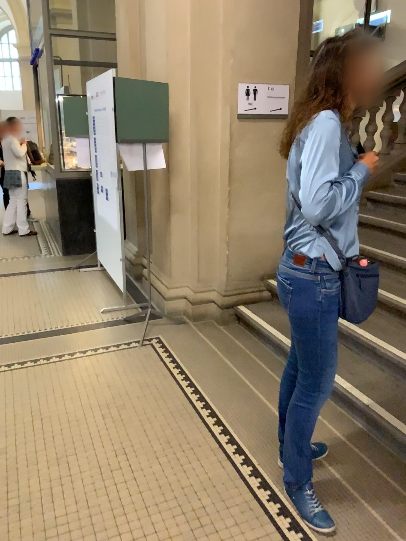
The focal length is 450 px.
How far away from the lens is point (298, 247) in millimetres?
1621

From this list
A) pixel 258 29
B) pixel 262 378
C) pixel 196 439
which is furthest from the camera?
pixel 258 29

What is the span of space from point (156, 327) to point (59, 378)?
3.13 feet

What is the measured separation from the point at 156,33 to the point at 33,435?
3.06m

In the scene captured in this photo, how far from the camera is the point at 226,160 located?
11.2ft

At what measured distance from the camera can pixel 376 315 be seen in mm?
3023

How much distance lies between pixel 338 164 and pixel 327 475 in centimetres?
141

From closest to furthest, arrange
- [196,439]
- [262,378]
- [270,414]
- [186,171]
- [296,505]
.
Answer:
[296,505]
[196,439]
[270,414]
[262,378]
[186,171]

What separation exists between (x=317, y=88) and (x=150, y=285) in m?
2.93

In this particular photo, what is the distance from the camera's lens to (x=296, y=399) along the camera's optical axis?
1.82 m

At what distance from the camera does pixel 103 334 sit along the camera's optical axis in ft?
11.3

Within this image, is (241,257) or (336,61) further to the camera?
(241,257)

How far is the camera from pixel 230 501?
1907mm

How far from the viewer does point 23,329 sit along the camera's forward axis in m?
3.53

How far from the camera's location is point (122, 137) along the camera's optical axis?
331 cm

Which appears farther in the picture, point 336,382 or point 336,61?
point 336,382

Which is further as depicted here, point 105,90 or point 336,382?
point 105,90

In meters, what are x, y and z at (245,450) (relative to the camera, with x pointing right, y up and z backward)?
(0.20, -0.89, -2.22)

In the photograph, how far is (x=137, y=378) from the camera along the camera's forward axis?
9.34 ft

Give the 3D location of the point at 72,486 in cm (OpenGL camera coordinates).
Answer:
(-58, -95, -198)

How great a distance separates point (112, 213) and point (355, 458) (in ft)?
8.75

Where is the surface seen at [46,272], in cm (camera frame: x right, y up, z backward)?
(-172, -4, -494)

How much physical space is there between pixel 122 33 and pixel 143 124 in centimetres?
134
